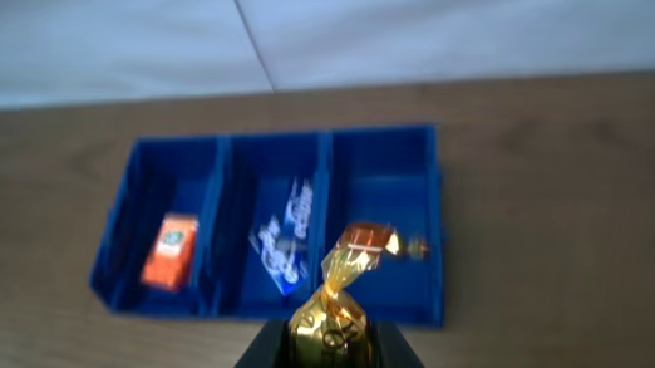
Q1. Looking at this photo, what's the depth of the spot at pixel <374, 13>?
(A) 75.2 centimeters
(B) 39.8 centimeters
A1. B

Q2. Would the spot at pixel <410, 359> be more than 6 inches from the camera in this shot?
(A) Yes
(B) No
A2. B

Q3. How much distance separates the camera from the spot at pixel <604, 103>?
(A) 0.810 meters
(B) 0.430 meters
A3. B

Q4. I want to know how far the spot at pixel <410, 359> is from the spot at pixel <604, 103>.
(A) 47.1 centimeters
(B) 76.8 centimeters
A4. A

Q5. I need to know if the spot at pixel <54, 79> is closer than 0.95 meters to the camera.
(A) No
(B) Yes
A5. B

